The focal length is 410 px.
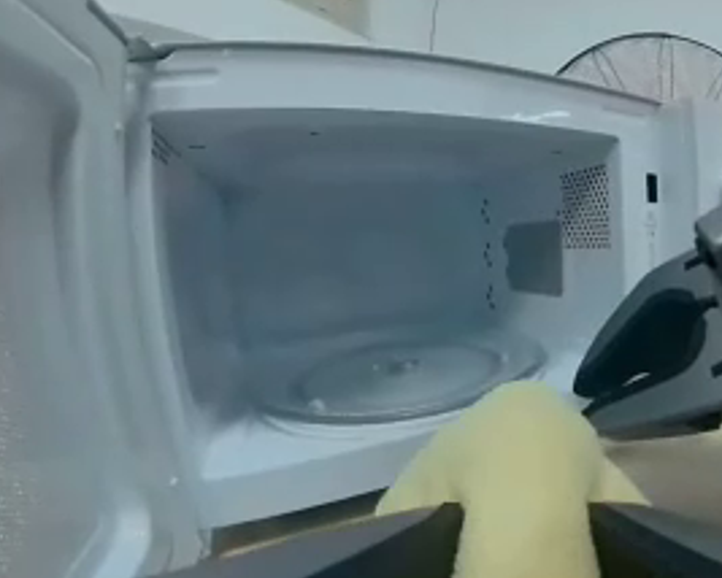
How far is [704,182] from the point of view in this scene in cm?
21.1

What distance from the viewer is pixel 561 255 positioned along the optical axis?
323 millimetres

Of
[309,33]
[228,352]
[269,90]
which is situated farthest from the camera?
[309,33]

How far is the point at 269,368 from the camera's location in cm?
40.9

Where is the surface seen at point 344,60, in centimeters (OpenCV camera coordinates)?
(-1.4, -11.7, 20.6)

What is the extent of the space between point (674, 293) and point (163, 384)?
0.267 m

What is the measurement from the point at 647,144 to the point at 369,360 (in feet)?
1.017

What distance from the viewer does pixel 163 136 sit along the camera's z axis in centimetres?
21.5

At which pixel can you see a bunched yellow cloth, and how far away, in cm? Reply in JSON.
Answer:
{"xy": [528, 571], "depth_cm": 6.7}

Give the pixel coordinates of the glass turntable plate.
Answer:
(377, 382)

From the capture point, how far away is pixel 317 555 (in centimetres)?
6.8

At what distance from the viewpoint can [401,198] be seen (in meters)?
0.487

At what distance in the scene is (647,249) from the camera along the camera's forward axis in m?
0.245

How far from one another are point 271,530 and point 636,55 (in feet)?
3.944

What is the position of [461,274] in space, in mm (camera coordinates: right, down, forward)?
(124, -20, 510)

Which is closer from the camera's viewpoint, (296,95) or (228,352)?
(296,95)

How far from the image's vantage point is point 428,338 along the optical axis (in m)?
0.447

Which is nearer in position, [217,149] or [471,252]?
[217,149]

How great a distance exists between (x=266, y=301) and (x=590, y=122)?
1.207 ft
